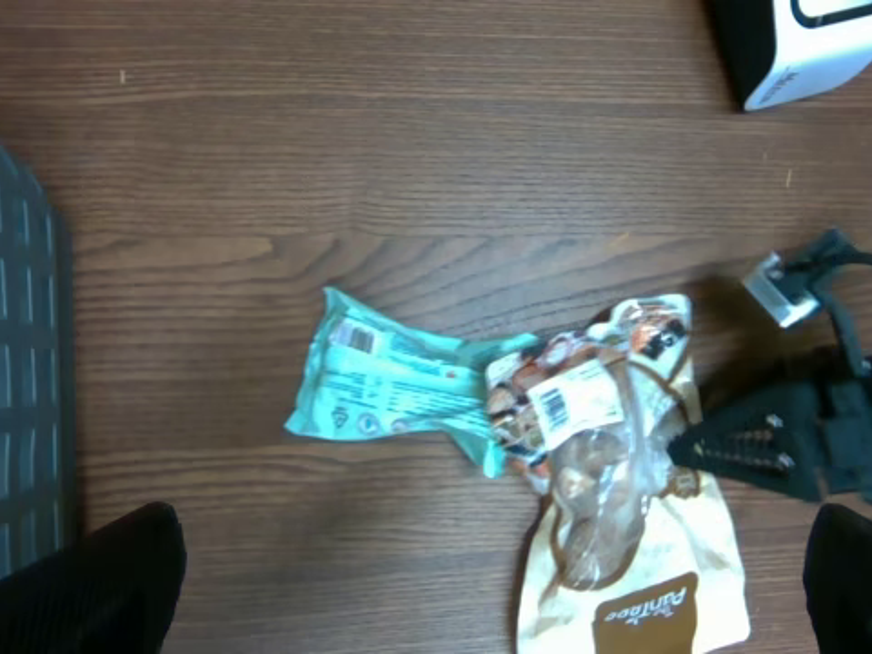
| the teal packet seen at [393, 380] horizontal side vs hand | left |
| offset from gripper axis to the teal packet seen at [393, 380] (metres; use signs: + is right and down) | -0.05, 0.10 |
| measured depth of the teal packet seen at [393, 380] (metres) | 0.33 |
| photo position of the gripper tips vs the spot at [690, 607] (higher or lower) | higher |
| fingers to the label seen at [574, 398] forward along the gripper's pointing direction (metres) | 0.23 |
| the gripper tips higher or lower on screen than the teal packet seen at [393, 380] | lower |
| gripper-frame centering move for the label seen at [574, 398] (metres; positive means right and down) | 0.05, 0.12 |
